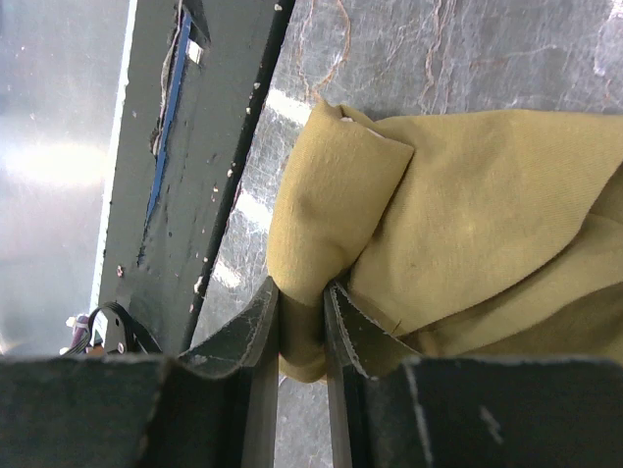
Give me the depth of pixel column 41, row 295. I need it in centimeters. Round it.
43cm or so.
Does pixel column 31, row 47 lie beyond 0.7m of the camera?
no
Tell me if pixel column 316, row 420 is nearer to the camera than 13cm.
no
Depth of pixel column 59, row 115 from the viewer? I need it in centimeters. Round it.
Pixel column 59, row 115 sits about 33cm away.
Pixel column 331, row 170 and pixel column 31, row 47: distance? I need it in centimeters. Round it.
approx 39cm
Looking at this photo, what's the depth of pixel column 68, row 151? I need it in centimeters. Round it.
It's roughly 32cm from the lens.
